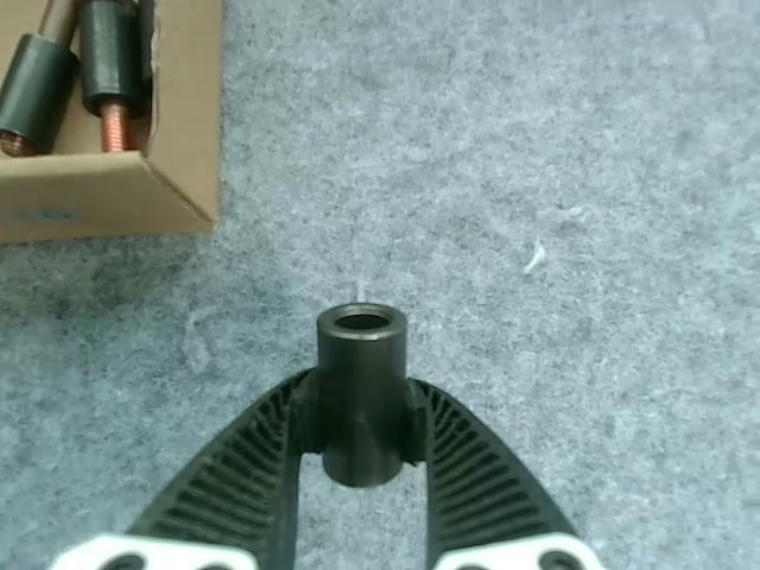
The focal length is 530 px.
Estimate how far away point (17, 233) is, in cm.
16.9
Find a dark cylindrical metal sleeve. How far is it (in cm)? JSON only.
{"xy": [362, 337], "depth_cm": 10.4}
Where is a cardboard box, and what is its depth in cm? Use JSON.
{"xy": [75, 192], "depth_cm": 14.1}
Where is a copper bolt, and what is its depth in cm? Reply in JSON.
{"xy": [114, 113], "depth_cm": 17.3}
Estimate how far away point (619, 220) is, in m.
0.18
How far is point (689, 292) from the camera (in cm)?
17.1
